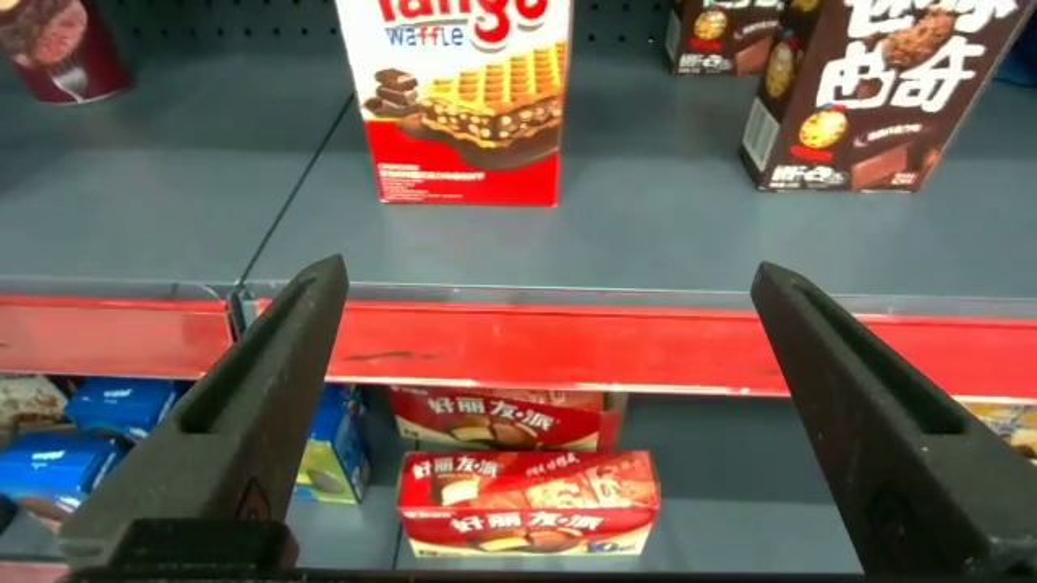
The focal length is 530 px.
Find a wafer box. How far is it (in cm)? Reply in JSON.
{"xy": [462, 97], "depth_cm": 25.8}
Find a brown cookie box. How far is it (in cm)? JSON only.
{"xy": [877, 89], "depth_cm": 26.0}
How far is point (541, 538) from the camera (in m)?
0.528
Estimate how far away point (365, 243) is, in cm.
27.6
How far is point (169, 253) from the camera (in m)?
0.269
